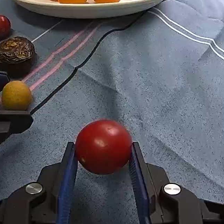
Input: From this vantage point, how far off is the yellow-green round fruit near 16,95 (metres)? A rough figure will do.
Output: Roughly 0.16 metres.
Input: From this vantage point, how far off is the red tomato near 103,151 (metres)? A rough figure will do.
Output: Roughly 0.11 metres.
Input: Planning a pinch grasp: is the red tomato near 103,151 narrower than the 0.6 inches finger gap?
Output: no
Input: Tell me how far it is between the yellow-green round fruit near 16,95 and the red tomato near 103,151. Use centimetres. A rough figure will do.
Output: Somewhere around 9 centimetres.
